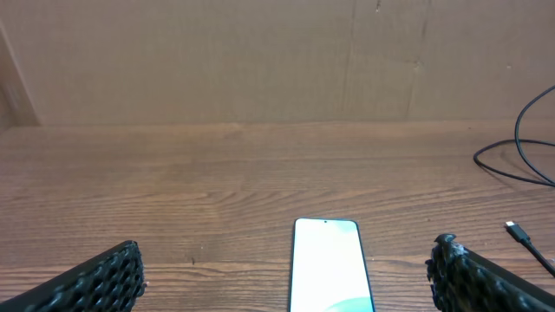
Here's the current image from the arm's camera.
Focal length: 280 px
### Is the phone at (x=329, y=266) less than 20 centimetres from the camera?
No

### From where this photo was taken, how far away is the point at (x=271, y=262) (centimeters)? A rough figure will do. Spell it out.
Thirty centimetres

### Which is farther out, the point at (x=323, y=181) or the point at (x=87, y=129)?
The point at (x=87, y=129)

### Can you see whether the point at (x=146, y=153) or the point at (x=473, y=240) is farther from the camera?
The point at (x=146, y=153)

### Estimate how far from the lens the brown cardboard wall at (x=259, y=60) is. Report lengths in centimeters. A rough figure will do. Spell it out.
Fifty-seven centimetres

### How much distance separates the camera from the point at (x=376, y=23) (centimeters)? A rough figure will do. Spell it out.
Fifty-four centimetres

